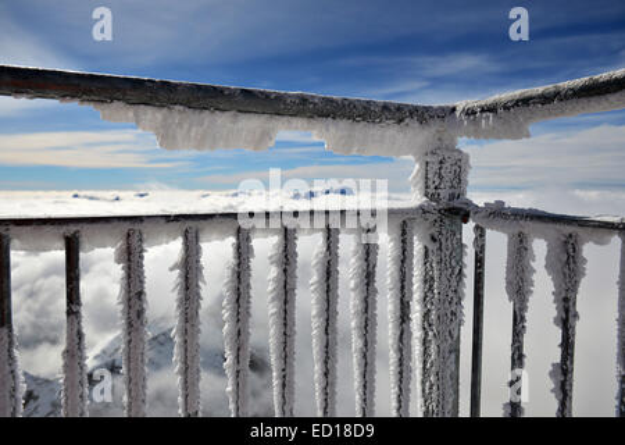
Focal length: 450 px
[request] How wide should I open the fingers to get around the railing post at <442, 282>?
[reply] 8.0 cm
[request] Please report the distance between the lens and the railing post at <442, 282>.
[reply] 91.2 cm
